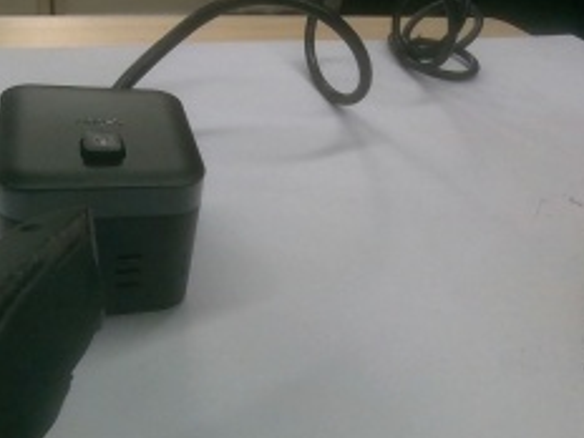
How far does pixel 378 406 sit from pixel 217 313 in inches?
2.56

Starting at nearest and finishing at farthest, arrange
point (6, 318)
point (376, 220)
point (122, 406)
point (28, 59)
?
point (6, 318), point (122, 406), point (376, 220), point (28, 59)

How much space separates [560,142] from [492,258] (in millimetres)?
169

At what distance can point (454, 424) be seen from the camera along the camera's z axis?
189 mm

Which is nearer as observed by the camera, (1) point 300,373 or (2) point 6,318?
(2) point 6,318

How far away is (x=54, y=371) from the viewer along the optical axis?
7.4 cm

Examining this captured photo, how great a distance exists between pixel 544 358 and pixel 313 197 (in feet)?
0.403

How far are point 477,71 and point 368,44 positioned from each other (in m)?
0.091

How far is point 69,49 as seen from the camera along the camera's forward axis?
0.330 meters

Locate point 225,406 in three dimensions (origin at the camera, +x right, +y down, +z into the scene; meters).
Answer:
(-0.021, 0.059, 0.175)

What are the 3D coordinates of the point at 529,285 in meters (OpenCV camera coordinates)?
(0.110, 0.031, 0.254)

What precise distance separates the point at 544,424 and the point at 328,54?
11.83 inches

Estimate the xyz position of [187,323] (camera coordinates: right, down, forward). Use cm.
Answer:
(-3.7, 3.7, 19.6)

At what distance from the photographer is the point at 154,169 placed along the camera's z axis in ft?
0.536

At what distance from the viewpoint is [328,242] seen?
0.246 m

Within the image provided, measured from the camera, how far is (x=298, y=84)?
1.186 ft

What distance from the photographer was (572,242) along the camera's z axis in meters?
0.289

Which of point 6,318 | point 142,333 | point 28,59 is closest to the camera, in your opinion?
point 6,318

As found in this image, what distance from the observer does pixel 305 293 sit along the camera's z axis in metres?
0.220

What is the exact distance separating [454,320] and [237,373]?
0.309ft

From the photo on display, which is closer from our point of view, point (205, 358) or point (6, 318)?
point (6, 318)

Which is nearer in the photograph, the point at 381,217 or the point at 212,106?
the point at 381,217

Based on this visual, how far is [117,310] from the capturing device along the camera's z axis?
0.187m
